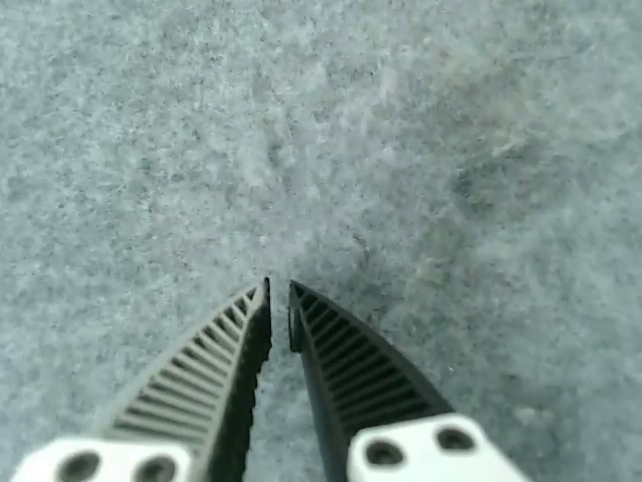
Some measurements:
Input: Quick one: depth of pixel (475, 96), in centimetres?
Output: Close to 15.8 cm.
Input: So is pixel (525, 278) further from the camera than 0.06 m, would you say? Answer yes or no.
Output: Yes.
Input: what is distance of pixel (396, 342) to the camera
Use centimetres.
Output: I'd say 14.0 cm.
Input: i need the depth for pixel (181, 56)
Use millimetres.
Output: Looks like 162 mm.
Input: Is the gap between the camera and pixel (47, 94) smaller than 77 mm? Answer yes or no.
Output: No.
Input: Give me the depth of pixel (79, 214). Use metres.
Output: Roughly 0.149 m.
